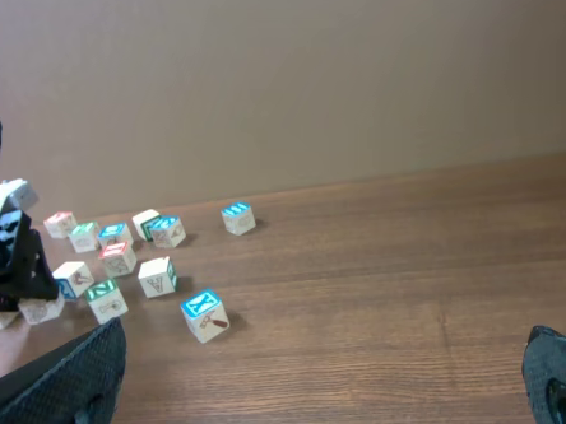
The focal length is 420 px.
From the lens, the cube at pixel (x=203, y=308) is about 362 millimeters away.
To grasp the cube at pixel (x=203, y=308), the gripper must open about 31 millimeters.
